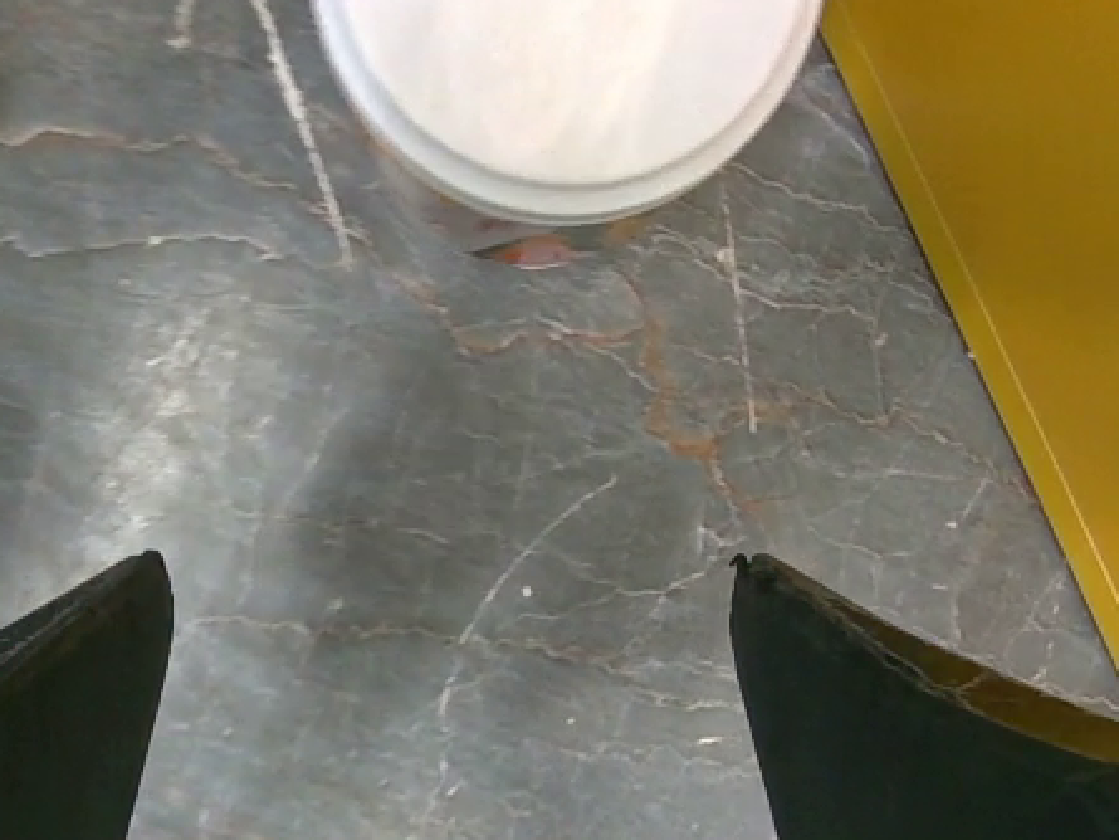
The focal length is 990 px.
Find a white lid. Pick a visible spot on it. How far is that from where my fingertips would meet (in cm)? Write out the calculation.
Where the fingertips would meet: pixel (447, 589), depth ≈ 14.9 cm
White lid: pixel (569, 41), depth ≈ 12.2 cm
Ahead = object depth - fingertip depth = 12.2 - 14.9 = -2.7 cm
Right of the fingertips ≈ 1.6 cm
Down from the fingertips ≈ -7.1 cm
Distance = √(ahead² + right² + down²) = √((-2.7)² + 1.6² + (-7.1)²) = 7.8 cm
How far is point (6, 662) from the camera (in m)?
0.102
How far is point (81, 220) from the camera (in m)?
0.195
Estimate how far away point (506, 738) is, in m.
0.206
